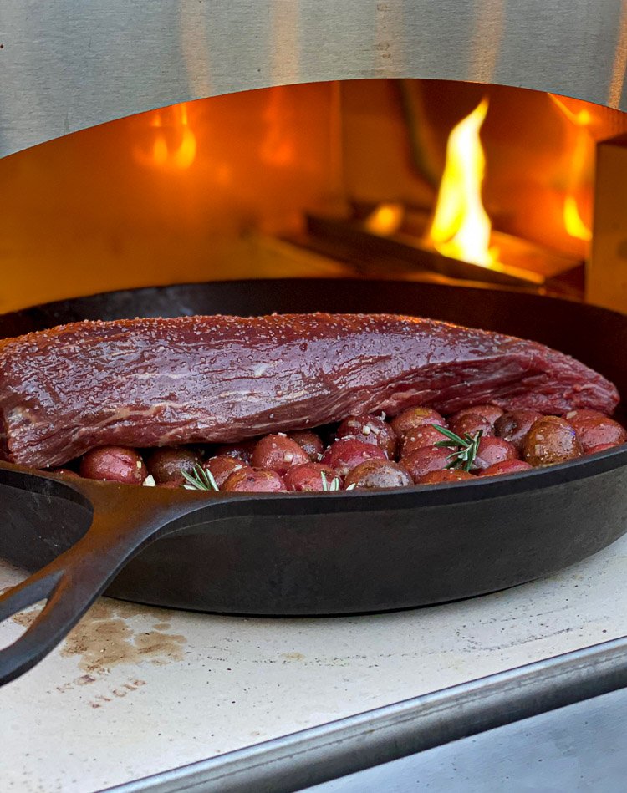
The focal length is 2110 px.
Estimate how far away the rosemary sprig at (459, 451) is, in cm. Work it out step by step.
Endpoints: (432, 425), (482, 433)
Real size ≈ 2.2 cm
Size in the image = √((482 - 432)² + (433 - 425)²) = 51 px
Distance from the camera = focal length × real size / size in the image = 2110 × 2.2 / 51 = 91.0 cm
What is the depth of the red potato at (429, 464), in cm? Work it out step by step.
Endpoints: (407, 472), (452, 449)
Real size ≈ 2.2 cm
Size in the image = √((452 - 407)² + (472 - 449)²) = 51 px
Distance from the camera = focal length × real size / size in the image = 2110 × 2.2 / 51 = 91.0 cm
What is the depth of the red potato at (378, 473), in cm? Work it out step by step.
Endpoints: (343, 483), (411, 478)
Real size ≈ 2.9 cm
Size in the image = √((411 - 343)² + (483 - 478)²) = 68 px
Distance from the camera = focal length × real size / size in the image = 2110 × 2.9 / 68 = 90.0 cm
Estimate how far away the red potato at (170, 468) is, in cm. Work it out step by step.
Endpoints: (146, 462), (199, 462)
Real size ≈ 2.4 cm
Size in the image = 199 - 146 = 53 px
Distance from the camera = focal length × real size / size in the image = 2110 × 2.4 / 53 = 95.5 cm
